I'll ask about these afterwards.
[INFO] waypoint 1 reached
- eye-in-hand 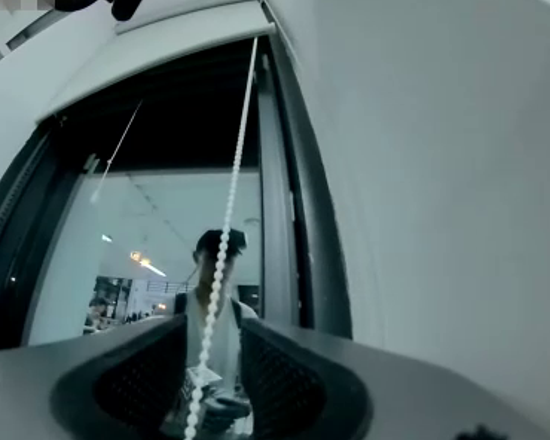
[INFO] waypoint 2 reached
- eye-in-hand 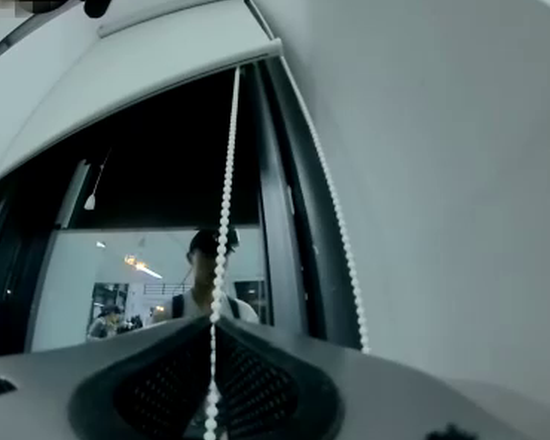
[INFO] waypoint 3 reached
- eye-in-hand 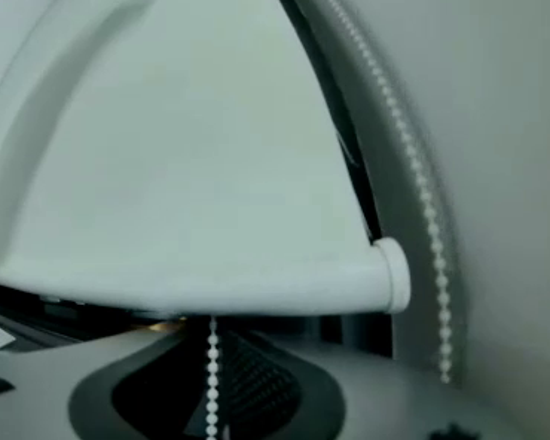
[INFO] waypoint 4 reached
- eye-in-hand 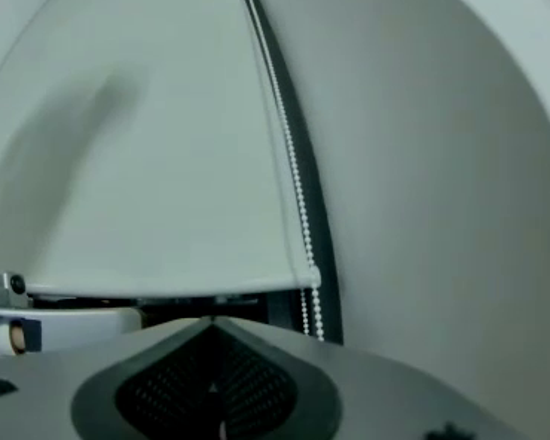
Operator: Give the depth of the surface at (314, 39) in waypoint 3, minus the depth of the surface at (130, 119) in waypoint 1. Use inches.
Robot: -12.3 in
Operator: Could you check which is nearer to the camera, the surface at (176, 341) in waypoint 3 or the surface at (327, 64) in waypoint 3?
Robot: the surface at (176, 341) in waypoint 3
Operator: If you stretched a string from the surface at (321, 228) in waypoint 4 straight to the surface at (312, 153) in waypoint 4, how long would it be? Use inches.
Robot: 3.7 in
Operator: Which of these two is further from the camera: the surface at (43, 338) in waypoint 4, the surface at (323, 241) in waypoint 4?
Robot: the surface at (323, 241) in waypoint 4
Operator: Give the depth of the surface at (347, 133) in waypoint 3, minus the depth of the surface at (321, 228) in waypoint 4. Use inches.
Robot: -3.8 in
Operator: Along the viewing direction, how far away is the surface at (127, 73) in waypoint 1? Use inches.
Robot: 17.0 in
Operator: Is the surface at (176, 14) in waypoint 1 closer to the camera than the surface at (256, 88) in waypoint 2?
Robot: nope
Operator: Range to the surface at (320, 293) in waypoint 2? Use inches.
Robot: 8.9 in
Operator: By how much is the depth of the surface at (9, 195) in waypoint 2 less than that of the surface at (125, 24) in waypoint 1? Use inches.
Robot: 15.7 in
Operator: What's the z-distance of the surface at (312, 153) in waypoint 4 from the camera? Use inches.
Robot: 11.3 in
